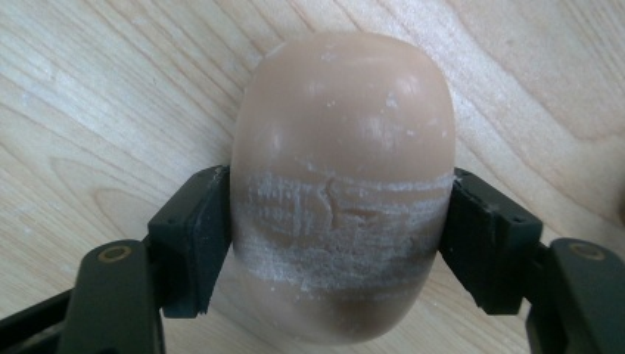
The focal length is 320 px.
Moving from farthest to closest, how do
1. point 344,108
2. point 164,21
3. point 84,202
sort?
point 84,202 > point 164,21 > point 344,108

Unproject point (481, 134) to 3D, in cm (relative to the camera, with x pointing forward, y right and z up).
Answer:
(9.5, 5.1, 1.3)

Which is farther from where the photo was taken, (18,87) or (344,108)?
(18,87)

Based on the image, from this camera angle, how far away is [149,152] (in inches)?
3.91

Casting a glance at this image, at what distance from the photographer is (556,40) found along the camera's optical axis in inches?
3.35

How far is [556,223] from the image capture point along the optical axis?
10.5 cm

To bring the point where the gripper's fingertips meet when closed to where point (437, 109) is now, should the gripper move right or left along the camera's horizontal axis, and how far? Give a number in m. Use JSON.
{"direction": "right", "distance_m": 0.018}

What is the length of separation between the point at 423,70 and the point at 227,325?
0.114 meters

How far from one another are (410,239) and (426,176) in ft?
0.052

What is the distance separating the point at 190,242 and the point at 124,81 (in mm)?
57

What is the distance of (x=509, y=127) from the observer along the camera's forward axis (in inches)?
3.70

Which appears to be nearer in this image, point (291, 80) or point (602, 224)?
point (291, 80)

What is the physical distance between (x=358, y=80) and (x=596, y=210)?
0.097 metres

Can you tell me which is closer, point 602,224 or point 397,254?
point 397,254

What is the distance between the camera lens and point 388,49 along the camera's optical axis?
67 millimetres

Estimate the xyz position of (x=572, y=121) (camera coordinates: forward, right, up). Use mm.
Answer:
(93, 77, 16)

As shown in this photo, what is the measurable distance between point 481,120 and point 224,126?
0.076 m

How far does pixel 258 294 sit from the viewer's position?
83mm

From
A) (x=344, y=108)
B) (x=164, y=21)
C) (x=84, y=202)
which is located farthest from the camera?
(x=84, y=202)

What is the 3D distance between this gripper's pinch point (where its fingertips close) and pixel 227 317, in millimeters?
63

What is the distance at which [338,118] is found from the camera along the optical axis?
6.5 cm

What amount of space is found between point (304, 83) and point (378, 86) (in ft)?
0.049

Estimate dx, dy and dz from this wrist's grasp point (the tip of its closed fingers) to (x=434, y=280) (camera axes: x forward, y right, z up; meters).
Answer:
(0.003, 0.036, -0.029)

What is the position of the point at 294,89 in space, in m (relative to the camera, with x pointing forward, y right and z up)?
(0.066, -0.003, 0.018)

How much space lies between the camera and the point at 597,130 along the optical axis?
0.094 metres

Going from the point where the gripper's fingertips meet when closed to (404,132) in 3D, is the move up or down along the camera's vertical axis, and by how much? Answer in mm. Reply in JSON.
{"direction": "up", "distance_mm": 18}

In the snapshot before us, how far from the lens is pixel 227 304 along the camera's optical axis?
12.1 centimetres
